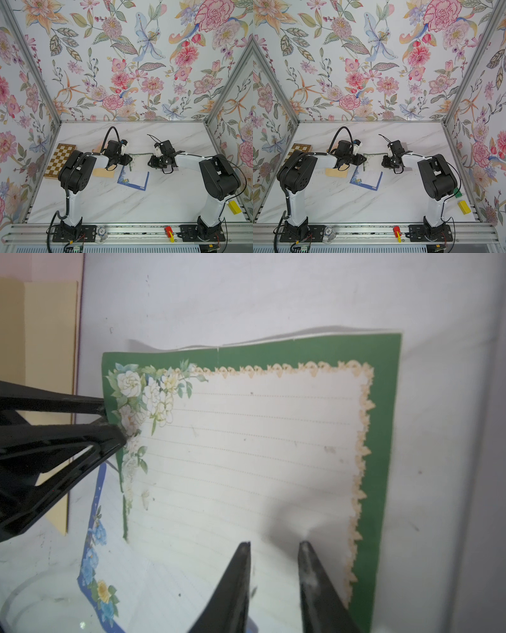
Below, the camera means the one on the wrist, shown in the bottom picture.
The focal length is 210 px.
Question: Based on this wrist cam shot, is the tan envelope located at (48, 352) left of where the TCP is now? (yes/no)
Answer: yes

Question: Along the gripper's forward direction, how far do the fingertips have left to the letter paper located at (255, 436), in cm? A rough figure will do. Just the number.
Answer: 3

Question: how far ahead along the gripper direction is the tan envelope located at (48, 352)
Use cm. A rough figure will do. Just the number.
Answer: 15

